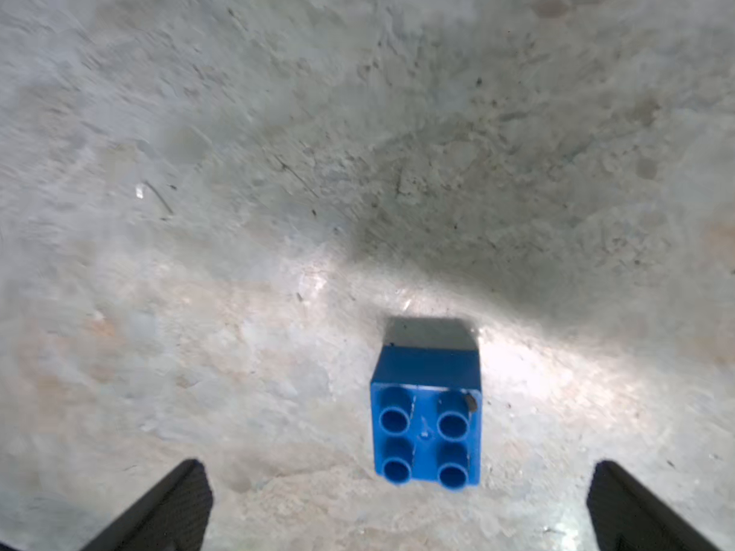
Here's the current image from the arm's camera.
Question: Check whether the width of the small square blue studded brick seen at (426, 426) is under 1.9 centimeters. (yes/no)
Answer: No

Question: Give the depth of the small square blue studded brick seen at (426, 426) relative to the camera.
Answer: Roughly 11.5 centimeters.

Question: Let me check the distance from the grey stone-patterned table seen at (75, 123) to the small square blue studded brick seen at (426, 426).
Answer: Close to 13.8 centimeters.

